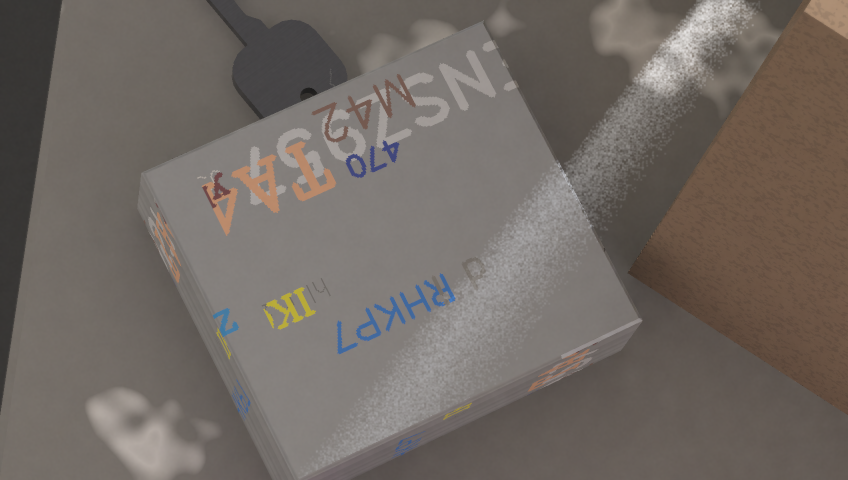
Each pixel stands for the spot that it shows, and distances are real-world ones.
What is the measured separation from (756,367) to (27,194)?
921 mm

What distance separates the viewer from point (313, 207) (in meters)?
0.68

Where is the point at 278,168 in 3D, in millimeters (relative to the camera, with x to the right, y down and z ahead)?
(-31, -15, 682)

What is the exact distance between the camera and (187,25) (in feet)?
2.36

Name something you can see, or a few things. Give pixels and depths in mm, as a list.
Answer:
- key (278, 61): 714 mm

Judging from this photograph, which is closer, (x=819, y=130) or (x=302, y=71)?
(x=819, y=130)

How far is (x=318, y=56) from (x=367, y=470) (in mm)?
94

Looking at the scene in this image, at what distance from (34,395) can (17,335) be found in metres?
0.01

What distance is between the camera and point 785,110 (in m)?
0.59

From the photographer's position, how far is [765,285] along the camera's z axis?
0.67m

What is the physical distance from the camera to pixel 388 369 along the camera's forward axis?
67.3 cm

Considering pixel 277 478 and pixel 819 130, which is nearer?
pixel 819 130

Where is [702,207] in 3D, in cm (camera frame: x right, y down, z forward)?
(5.7, -0.7, 65.6)

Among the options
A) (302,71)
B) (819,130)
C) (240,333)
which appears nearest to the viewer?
(819,130)

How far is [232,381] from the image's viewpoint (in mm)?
685

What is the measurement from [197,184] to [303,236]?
0.03 m

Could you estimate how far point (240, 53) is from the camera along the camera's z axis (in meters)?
0.71

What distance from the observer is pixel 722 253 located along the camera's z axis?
0.67 m
